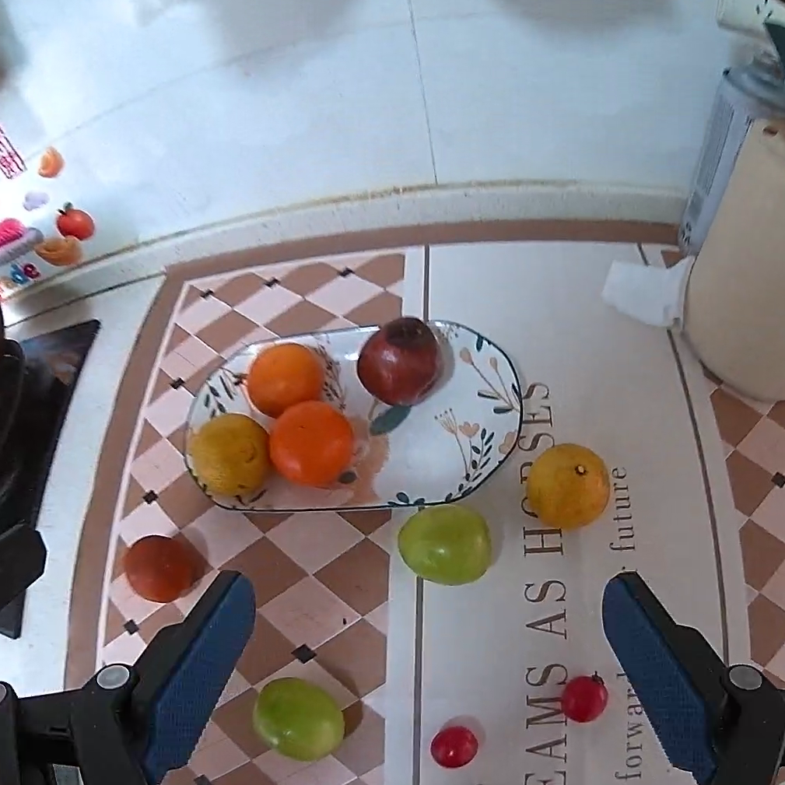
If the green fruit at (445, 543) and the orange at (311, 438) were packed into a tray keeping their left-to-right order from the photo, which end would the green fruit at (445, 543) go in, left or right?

right

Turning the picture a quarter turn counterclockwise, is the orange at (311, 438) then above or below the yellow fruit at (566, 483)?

below

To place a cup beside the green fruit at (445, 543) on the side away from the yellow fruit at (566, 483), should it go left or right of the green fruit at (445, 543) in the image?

left

